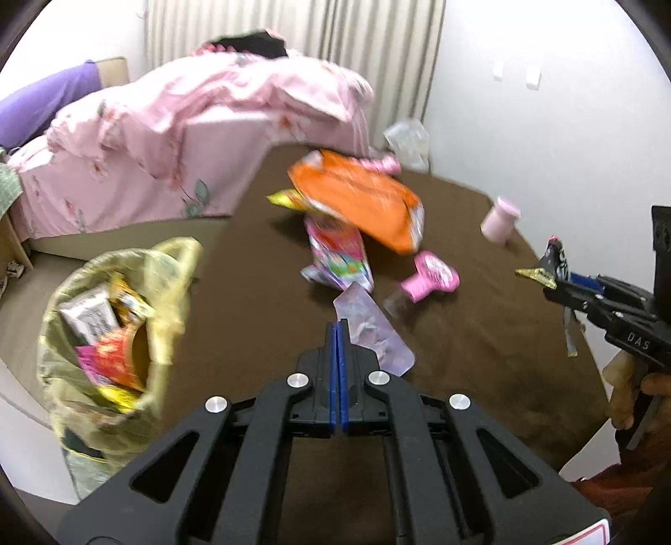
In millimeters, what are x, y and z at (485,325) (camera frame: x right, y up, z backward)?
(163, -63, -236)

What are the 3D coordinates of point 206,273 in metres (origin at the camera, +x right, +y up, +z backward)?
(-0.115, -0.006, -0.216)

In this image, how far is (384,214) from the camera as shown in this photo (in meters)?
0.271

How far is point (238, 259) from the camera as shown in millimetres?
236

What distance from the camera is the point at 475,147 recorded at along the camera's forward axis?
117.2cm

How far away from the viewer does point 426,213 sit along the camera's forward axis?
38.9 centimetres

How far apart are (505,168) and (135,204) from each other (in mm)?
1450

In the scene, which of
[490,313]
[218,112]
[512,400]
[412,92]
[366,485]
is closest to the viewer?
[366,485]

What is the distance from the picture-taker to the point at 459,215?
41.9 cm

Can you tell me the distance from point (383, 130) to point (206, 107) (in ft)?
6.405

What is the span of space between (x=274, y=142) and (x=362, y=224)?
15.01 inches

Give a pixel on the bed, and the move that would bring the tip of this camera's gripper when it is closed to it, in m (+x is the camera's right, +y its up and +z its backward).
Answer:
[167,138], offset (-0.372, 0.327, -0.312)

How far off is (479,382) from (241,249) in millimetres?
261

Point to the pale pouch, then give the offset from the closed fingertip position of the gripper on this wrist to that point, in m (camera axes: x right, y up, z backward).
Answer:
(371, 330), offset (0.025, -0.006, -0.031)

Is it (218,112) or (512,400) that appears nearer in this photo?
(512,400)

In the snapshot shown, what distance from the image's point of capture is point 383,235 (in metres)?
0.244

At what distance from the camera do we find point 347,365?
0.088 m

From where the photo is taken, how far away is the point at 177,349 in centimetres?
15.9

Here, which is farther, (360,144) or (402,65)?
(402,65)
